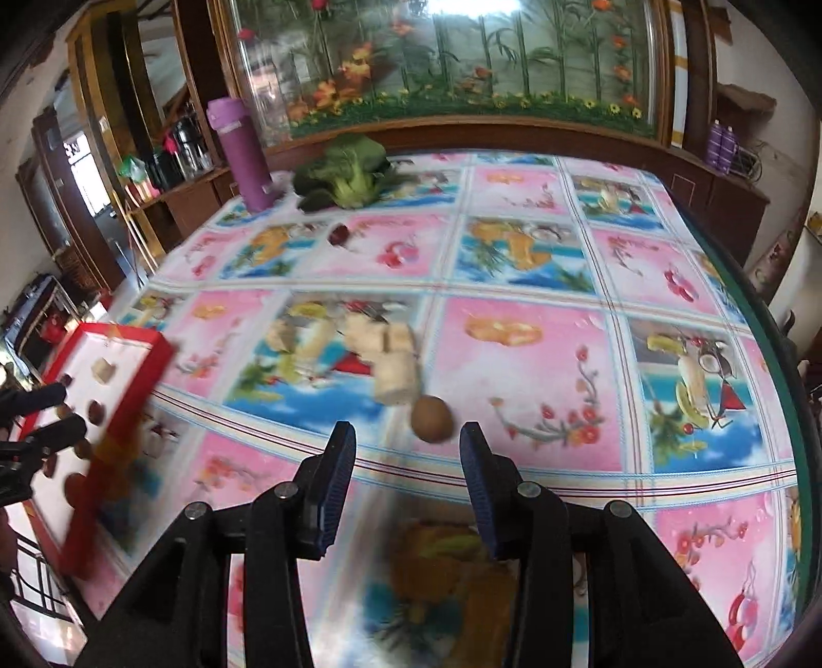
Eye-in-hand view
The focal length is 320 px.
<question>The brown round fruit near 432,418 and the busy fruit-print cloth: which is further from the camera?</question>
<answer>The busy fruit-print cloth is more distant.</answer>
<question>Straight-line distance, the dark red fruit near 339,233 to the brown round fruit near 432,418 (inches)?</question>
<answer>About 9.6 inches apart.</answer>
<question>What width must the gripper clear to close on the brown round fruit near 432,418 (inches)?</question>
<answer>Looks like 0.9 inches.</answer>
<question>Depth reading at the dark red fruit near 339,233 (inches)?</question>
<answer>Looks like 12.6 inches.</answer>
